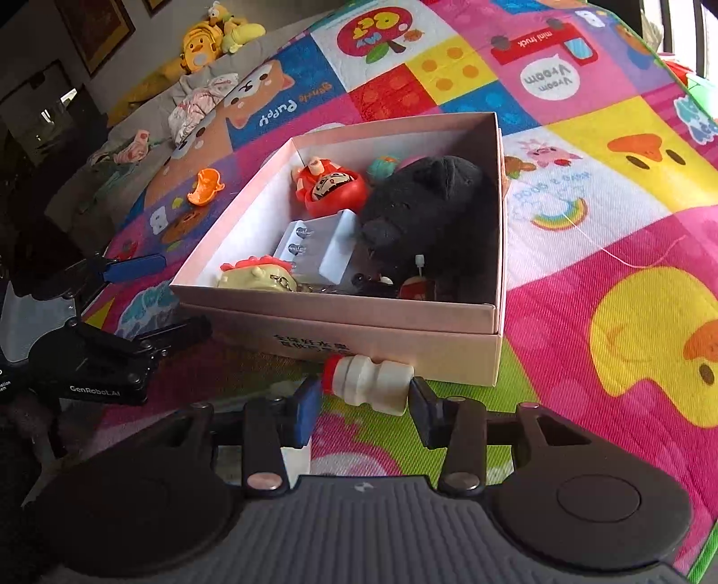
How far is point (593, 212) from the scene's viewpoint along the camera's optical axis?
0.695ft

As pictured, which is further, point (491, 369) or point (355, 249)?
point (355, 249)

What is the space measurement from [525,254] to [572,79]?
0.334 m

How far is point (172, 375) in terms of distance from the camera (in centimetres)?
24.0

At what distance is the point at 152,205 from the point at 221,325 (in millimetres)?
420

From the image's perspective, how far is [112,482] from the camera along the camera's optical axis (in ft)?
0.147

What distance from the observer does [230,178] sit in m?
0.445

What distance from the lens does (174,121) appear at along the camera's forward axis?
101.7cm

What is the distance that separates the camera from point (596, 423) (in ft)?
0.437

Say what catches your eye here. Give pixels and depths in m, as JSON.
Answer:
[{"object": "play mat", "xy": [606, 216], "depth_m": 0.205}, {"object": "black plush toy", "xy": [431, 211], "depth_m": 0.187}, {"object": "red round doll", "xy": [330, 187], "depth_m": 0.254}, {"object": "pink box", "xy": [341, 310], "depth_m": 0.135}, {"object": "white battery holder", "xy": [317, 247], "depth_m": 0.224}]

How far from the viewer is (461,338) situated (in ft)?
0.393

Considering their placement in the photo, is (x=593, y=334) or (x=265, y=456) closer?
(x=265, y=456)

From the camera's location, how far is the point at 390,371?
137mm

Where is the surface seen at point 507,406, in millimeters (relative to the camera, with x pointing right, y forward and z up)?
(74, 155, -53)

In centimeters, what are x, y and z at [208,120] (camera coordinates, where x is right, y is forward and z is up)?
(-27.5, 48.5, 32.4)

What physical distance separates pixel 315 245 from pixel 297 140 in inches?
5.47

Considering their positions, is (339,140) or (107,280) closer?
(107,280)

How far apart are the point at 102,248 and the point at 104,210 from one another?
0.320m
